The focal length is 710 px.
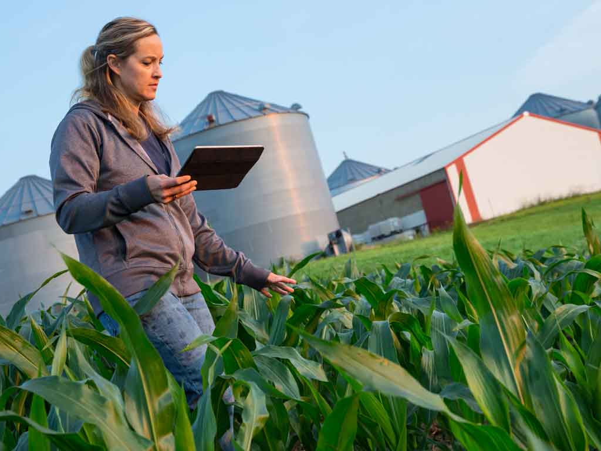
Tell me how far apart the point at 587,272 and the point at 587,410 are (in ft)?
3.69

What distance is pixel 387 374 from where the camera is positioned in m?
1.13

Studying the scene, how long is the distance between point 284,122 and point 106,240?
60.5 feet

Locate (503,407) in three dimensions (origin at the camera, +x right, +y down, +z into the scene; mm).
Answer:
(356, 320, 1241)

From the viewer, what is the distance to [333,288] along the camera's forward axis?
355 cm

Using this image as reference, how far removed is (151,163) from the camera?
2.22 meters

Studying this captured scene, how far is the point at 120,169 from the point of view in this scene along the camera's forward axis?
211 centimetres

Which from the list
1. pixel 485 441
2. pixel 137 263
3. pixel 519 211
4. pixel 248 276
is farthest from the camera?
pixel 519 211

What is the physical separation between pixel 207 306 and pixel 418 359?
0.84 m

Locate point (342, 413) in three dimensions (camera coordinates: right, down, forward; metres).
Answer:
(0.08, 0.34, 1.29)

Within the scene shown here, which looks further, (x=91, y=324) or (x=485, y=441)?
(x=91, y=324)

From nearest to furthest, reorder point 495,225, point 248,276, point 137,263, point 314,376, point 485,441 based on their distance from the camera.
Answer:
point 485,441 < point 314,376 < point 137,263 < point 248,276 < point 495,225

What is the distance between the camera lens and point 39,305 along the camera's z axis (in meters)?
18.6

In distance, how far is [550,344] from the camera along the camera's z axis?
6.06 feet

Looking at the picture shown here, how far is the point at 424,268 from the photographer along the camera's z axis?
3.45 meters

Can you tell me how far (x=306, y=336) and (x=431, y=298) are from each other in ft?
4.08

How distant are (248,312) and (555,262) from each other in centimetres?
132

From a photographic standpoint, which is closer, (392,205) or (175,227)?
(175,227)

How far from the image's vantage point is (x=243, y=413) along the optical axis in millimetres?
1436

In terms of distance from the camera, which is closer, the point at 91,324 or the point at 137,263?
the point at 137,263

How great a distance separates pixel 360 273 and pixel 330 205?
593 inches

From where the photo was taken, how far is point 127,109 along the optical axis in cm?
216

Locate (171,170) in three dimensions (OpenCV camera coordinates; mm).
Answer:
(-430, -183, 2385)
